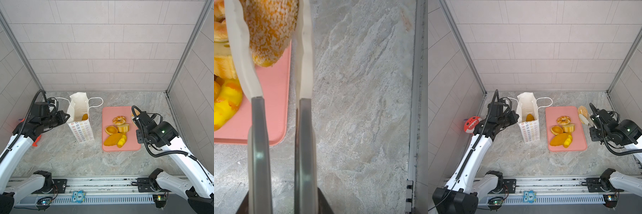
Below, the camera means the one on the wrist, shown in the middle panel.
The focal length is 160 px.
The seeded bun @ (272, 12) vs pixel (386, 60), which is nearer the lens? seeded bun @ (272, 12)
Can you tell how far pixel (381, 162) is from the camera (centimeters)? 40
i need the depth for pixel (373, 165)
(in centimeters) 39
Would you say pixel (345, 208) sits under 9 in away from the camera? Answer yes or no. No.
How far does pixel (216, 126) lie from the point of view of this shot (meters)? 0.26
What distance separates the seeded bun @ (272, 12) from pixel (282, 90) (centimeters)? 23
